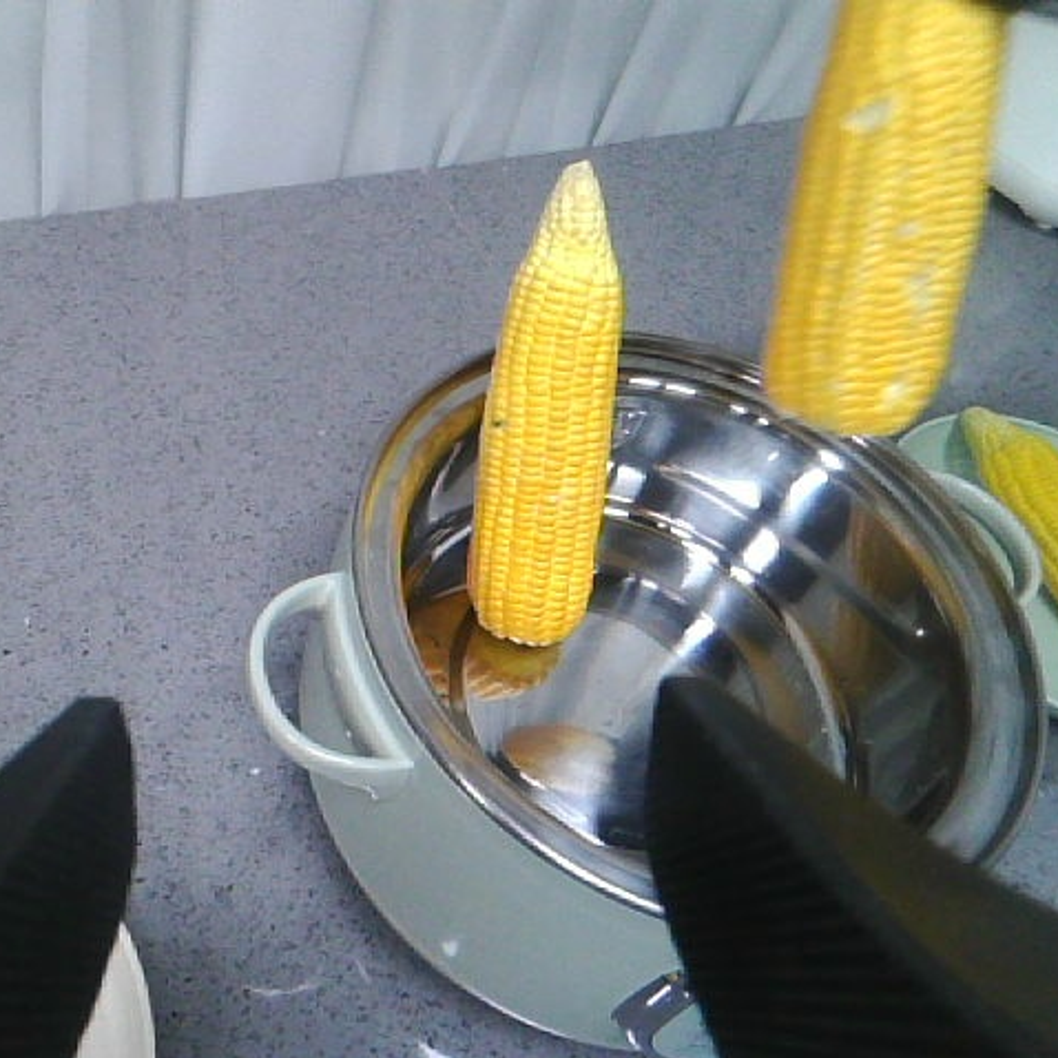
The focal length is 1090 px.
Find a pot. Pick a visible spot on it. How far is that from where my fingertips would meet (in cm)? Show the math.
Where the fingertips would meet: at (391, 755), depth ≈ 12.0 cm
Pot: at (784, 563), depth ≈ 45.4 cm
Ahead = object depth - fingertip depth = 45.4 - 12.0 = 33.4 cm
Right of the fingertips ≈ 16.4 cm
Down from the fingertips ≈ 0.3 cm
Distance = sqrt(ahead^2 + right^2 + down^2) = sqrt(33.4^2 + 16.4^2 + 0.3^2) = 37.2 cm
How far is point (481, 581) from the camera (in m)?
0.407
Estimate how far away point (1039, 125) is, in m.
0.751
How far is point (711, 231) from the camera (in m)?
0.732
